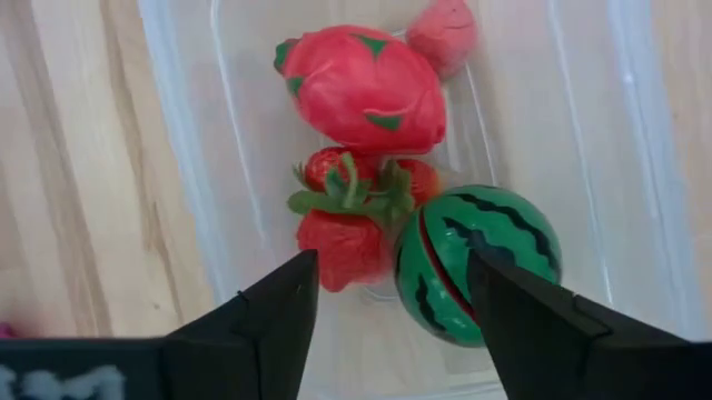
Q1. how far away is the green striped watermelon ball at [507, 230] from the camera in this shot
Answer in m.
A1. 0.12

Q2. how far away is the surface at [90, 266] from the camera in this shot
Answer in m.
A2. 0.21

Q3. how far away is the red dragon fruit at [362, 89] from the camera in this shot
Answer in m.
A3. 0.13

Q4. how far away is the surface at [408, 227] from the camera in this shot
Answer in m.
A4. 0.14

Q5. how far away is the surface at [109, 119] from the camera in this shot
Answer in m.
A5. 0.20

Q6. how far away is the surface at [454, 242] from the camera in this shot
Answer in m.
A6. 0.12

